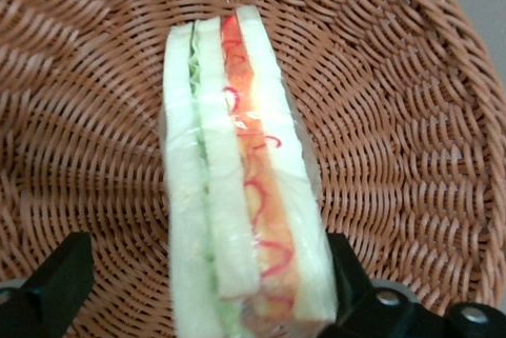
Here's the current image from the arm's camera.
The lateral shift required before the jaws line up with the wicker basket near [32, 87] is 9.8 centimetres left.
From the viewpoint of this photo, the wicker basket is 21.5 centimetres away.
